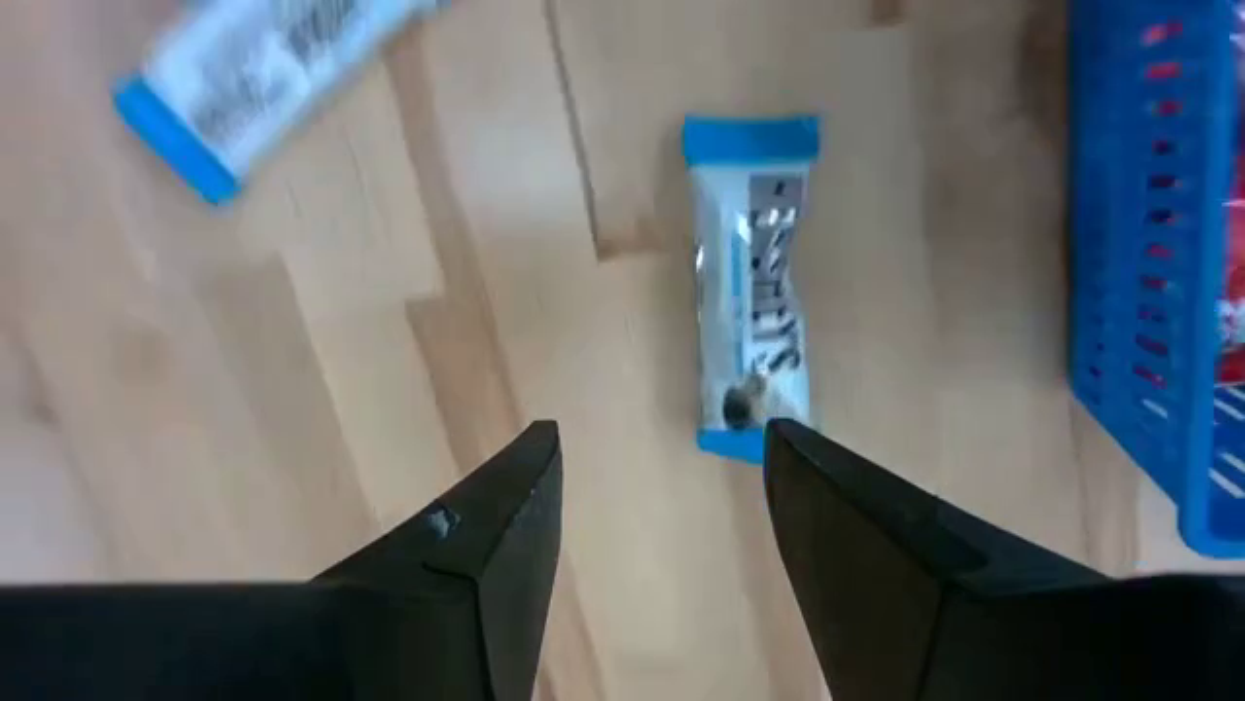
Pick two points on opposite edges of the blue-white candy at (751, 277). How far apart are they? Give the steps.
Real size ≈ 8.9 cm
Edges: (751, 119), (751, 462)
Apparent size = 462 - 119 = 343 px
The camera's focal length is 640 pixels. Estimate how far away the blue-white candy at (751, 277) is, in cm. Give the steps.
Distance from the camera = focal length * real size / apparent size = 640 * 8.9 / 343 = 16.6 cm
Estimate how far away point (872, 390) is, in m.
0.18
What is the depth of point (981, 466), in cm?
18.5
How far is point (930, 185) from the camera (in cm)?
16.5
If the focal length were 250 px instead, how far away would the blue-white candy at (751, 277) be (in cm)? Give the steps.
Distance from the camera = focal length * real size / apparent size = 250 * 8.9 / 343 = 6.5 cm
